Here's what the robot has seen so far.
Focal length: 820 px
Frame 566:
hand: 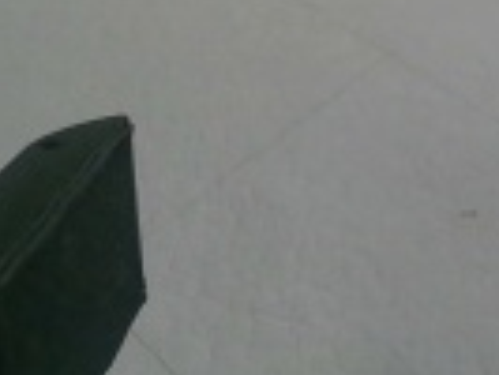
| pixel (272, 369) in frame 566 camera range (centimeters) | 15.4 |
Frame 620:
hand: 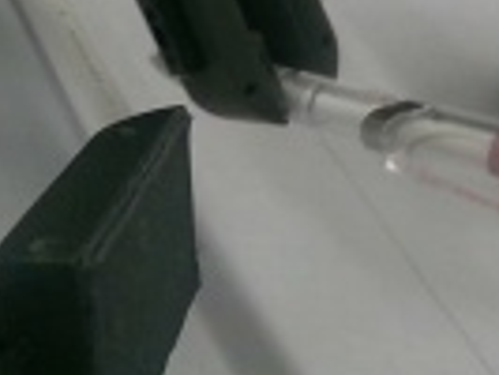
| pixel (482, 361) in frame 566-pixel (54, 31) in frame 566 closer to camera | pixel (482, 361) in frame 566 |
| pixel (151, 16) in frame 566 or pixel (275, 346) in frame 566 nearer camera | pixel (275, 346) in frame 566 |
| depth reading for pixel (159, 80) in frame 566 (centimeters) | 20.6 |
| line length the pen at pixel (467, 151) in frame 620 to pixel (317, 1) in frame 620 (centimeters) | 5.5 |
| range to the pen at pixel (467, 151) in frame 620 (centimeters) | 14.2 |
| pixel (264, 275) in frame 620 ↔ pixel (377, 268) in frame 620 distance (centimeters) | 3.2 |
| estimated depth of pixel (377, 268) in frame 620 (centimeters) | 23.2 |
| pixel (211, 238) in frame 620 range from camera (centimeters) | 23.8 |
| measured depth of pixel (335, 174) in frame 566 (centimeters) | 18.1 |
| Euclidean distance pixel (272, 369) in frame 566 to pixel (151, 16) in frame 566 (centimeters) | 10.9 |
